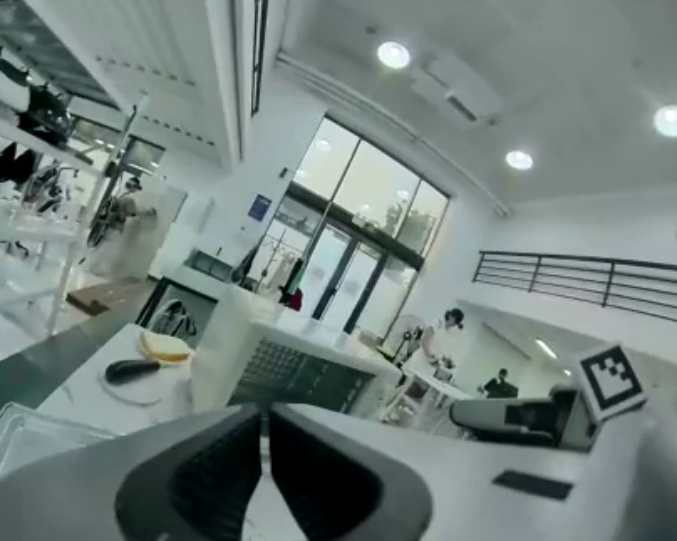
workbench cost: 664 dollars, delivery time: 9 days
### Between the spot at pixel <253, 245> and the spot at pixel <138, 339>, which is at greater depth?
The spot at pixel <253, 245>

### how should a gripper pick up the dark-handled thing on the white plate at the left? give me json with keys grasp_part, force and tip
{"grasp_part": "the dark handle", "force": "gentle but firm", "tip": "close around the handle and lift slowly so the plate doesn't get dragged along"}

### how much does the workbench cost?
664 dollars

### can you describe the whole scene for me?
it's a bright, white-walled indoor space seen at a tilt, with tall glass doors and windows at the back and round lights in the ceiling. a dark gripper is up close at the bottom, with a table holding a pale boxy object and a few other things in front of it. a few people are around in the background, and there's a black railing on the right.

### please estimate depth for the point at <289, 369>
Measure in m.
0.73 metres

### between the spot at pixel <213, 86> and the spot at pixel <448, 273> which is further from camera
The spot at pixel <448, 273>

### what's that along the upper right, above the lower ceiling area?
a black metal railing

